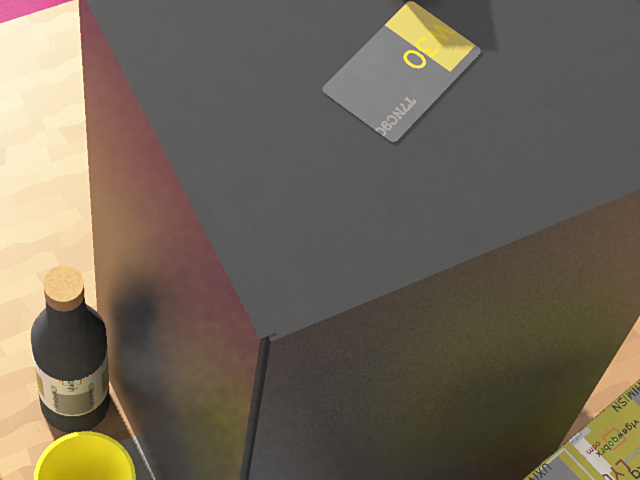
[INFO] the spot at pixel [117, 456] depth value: 1.324 m
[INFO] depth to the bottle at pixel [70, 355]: 1.298 m
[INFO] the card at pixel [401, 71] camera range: 0.967 m
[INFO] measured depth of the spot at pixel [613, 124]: 0.964 m
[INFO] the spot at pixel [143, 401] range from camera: 1.321 m
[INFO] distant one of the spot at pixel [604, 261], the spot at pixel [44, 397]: The spot at pixel [44, 397]
